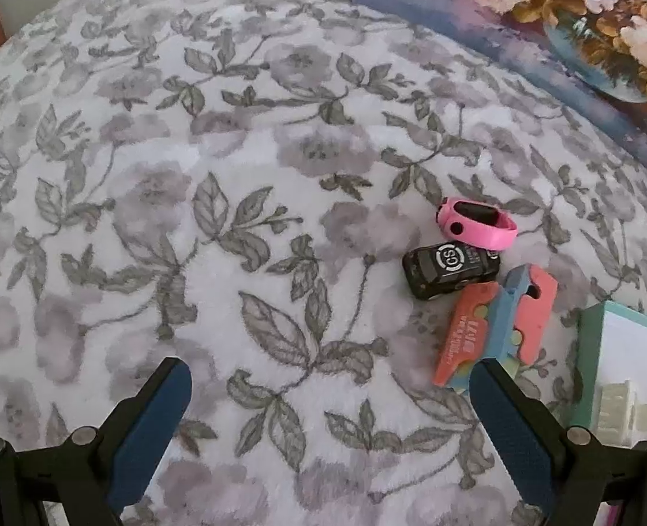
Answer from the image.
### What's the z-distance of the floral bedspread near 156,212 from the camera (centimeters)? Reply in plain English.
Relative to the camera, the floral bedspread near 156,212 sits at a depth of 22.5 centimeters.

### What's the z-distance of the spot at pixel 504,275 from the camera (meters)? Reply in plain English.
The spot at pixel 504,275 is at a depth of 0.236 meters.

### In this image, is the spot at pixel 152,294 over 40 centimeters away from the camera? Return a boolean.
false

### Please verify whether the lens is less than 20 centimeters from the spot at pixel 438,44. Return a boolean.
false

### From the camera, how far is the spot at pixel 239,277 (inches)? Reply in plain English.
The spot at pixel 239,277 lies at roughly 8.5 inches from the camera.

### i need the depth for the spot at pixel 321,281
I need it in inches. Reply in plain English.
The spot at pixel 321,281 is at a depth of 8.7 inches.

